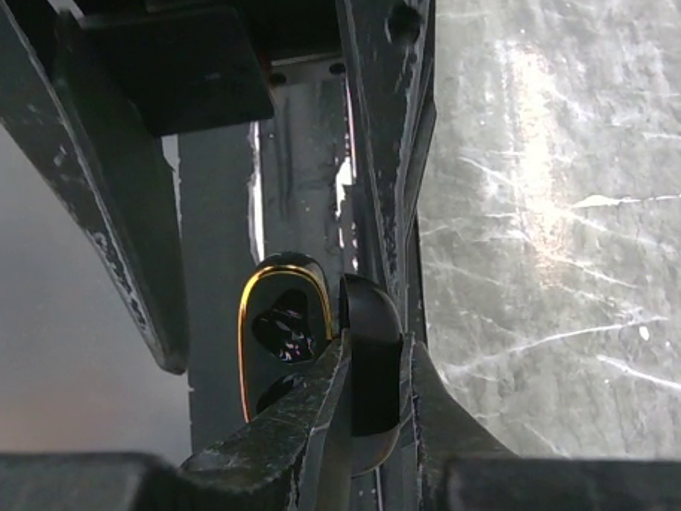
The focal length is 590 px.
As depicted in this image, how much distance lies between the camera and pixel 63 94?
0.136 m

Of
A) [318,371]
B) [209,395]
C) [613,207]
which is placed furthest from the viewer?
[209,395]

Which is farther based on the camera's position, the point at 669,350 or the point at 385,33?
the point at 669,350

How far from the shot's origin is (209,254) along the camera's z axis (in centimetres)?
40.0

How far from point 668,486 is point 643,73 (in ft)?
1.338

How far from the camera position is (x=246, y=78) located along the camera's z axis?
170 millimetres

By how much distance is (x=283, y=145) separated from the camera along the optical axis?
405 mm

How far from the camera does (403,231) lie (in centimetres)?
14.7

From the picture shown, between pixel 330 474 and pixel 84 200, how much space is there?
3.61 inches

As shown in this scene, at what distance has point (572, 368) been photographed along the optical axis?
0.346 m

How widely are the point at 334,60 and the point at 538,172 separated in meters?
0.238

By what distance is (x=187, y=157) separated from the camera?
41.5 cm

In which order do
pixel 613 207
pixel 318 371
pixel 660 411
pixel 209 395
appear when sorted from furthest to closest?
pixel 209 395
pixel 613 207
pixel 660 411
pixel 318 371

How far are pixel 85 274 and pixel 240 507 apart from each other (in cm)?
40.3

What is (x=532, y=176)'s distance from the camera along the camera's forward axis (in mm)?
373

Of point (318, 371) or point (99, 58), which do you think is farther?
point (99, 58)

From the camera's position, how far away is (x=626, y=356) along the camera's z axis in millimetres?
342

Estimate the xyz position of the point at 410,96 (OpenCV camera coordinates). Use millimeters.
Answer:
(16, -36, 134)

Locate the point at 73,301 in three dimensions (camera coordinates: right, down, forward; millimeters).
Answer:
(-179, 32, 413)

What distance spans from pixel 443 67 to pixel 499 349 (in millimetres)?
192

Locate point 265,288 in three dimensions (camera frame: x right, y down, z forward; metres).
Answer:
(-0.018, 0.008, 0.149)

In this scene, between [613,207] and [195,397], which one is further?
[195,397]

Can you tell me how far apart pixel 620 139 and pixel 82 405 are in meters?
0.394
